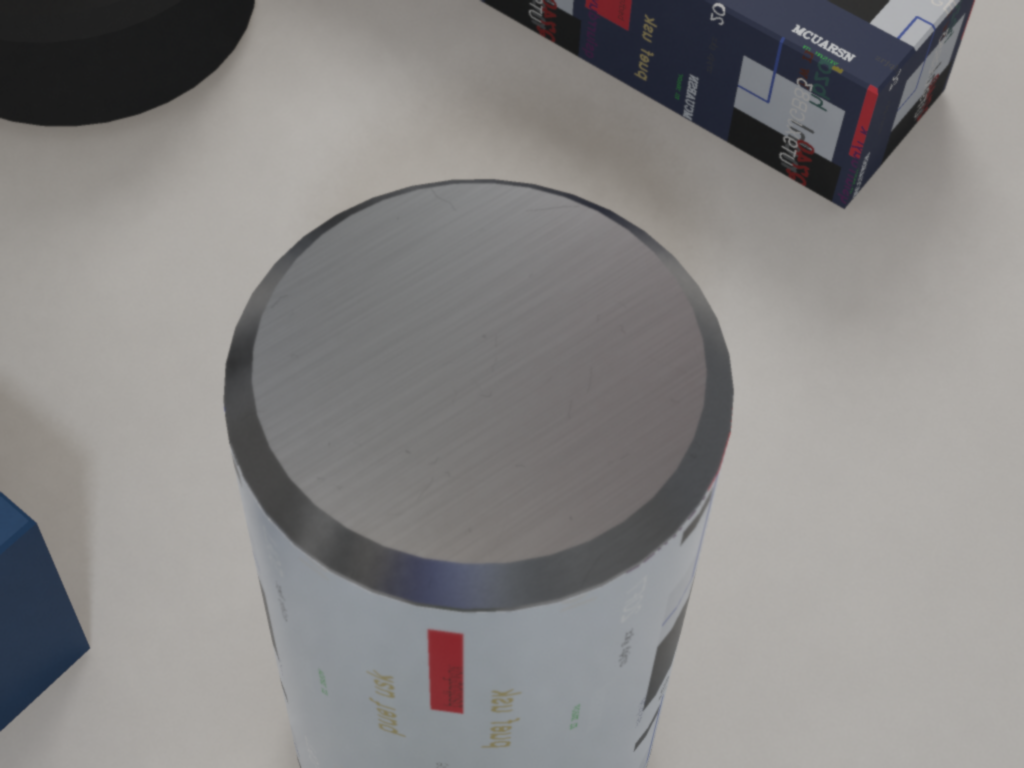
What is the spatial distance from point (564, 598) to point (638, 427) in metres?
0.024

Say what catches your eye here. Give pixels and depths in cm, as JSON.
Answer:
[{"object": "can", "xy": [477, 476], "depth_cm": 21.7}]

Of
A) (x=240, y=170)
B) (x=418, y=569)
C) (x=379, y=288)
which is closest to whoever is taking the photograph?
(x=418, y=569)

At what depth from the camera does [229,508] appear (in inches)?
13.84

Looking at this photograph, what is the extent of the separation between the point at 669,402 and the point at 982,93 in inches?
8.83

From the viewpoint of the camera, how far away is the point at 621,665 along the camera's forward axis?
24.2 centimetres

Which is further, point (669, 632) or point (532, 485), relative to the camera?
point (669, 632)

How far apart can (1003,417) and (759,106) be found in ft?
0.281

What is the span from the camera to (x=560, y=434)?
22.0 cm

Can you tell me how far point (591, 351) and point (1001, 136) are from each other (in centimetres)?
21.5

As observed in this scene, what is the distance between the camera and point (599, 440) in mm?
220

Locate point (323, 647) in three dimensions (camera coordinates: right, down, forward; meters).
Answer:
(-0.025, 0.035, 0.238)

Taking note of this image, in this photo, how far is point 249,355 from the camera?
22.6cm

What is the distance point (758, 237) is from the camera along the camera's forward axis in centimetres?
39.1

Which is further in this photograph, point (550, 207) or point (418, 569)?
point (550, 207)

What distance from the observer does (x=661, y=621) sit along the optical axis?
242 millimetres

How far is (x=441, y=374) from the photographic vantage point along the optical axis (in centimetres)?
22.5

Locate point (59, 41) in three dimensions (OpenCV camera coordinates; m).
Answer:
(-0.096, -0.073, 0.376)
